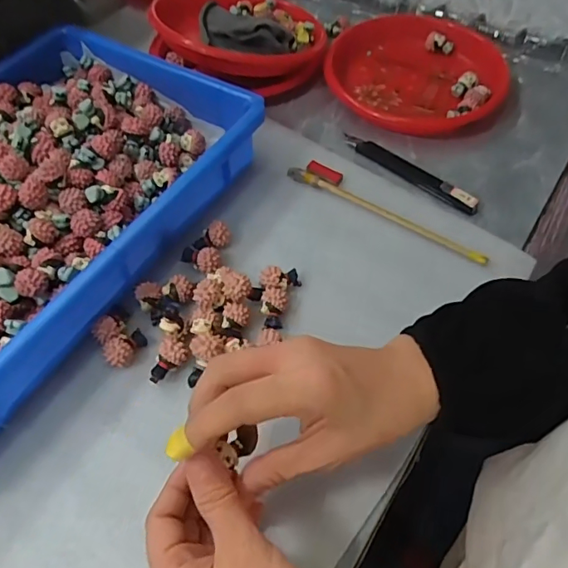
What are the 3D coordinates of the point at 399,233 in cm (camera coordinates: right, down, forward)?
(9.4, -4.1, 41.0)

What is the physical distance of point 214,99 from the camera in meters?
0.439

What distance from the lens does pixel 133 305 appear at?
36.9 cm

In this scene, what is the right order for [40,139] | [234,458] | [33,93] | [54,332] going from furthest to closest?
[33,93] → [40,139] → [54,332] → [234,458]

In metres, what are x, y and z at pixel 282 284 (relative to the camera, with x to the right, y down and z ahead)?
(-0.001, 0.000, 0.373)

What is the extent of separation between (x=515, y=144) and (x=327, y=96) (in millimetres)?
191

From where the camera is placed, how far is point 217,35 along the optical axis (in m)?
0.486

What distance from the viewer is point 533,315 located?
0.936 feet

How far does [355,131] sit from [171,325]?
0.877 ft

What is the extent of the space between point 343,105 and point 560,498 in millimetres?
381

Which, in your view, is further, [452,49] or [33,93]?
[452,49]

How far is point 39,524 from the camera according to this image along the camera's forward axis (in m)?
0.297

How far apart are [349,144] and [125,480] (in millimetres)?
345

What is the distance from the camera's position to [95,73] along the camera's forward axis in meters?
0.482

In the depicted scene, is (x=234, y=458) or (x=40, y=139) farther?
(x=40, y=139)

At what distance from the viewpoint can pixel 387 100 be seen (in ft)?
1.679

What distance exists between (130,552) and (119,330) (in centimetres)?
14.1

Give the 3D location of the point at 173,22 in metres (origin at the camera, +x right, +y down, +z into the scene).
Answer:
(-0.125, -0.295, 0.563)

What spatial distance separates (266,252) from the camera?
0.405m

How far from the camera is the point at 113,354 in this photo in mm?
339

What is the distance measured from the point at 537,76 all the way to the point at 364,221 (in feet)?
0.958

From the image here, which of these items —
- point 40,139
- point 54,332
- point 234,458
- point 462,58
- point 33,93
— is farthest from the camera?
point 462,58

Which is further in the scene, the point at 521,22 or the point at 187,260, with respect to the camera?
the point at 521,22
